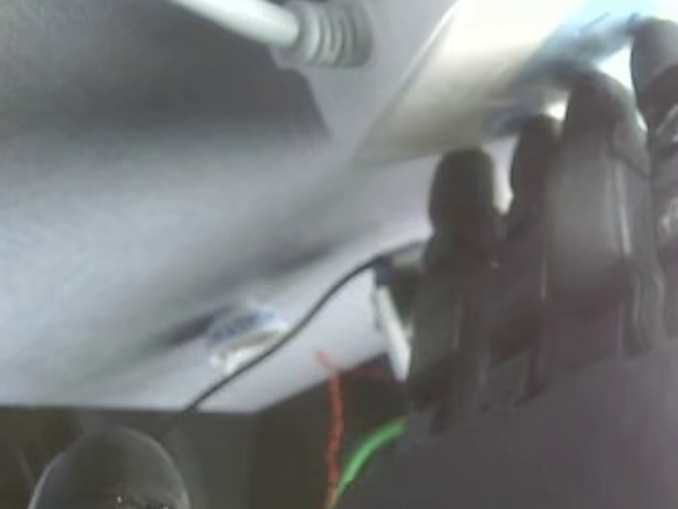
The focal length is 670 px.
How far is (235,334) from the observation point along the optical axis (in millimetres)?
353

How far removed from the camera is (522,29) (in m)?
0.13

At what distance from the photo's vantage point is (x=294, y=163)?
0.23 metres

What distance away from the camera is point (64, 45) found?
5.60 inches

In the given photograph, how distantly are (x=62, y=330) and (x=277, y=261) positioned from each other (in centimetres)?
9.3

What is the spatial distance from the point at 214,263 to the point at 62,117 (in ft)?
0.45

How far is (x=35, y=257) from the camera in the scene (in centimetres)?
22.1

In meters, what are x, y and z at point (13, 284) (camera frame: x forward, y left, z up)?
(0.232, 0.101, -0.010)

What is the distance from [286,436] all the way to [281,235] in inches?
22.53

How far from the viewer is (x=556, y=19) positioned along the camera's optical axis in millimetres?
131

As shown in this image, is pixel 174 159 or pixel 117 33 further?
pixel 174 159

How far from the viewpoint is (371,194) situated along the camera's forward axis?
29.1 centimetres

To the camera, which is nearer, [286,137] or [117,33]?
[117,33]

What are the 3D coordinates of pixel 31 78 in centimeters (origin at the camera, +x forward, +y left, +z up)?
(14.7, 6.0, 3.5)

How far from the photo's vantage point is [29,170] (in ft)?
0.58

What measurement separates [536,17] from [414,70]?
1.04 inches

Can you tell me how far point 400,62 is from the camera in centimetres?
13.4

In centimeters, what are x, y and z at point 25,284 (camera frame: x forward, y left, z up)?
(23.6, 9.9, -1.0)

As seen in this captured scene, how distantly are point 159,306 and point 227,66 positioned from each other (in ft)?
0.55

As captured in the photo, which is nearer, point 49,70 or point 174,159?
point 49,70

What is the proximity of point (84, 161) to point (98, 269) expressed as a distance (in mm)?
74
